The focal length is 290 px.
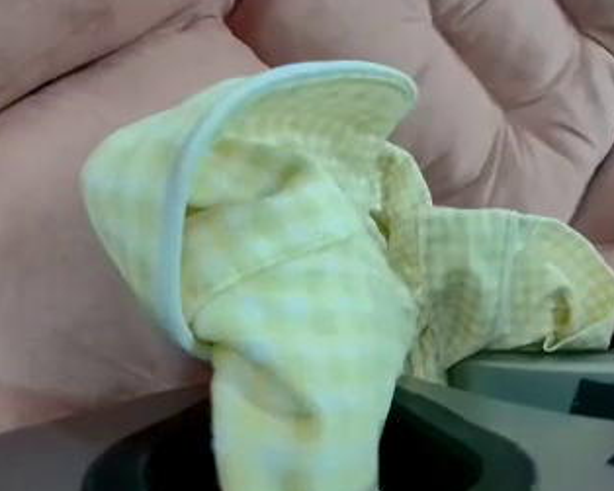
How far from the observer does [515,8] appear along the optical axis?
0.584 ft

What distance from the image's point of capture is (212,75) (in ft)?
0.411

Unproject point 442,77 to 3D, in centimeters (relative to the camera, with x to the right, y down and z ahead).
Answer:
(10.4, -12.9, 19.5)

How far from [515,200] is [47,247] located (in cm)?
29.9

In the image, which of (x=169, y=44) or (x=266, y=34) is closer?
(x=169, y=44)

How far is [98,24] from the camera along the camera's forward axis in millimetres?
75

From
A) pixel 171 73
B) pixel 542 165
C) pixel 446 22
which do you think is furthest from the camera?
pixel 542 165

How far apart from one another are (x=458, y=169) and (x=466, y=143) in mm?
22

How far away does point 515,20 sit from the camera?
7.20 inches

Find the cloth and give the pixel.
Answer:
[290, 323]

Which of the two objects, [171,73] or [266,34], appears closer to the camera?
[171,73]

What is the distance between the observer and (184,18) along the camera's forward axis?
120 millimetres

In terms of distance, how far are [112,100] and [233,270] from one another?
0.272ft

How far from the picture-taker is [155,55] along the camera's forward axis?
4.20 inches

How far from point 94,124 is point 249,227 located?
0.071 m

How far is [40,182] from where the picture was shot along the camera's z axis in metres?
0.070

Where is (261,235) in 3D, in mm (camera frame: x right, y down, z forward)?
(-12, -2, 74)

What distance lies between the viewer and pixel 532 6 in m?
0.178
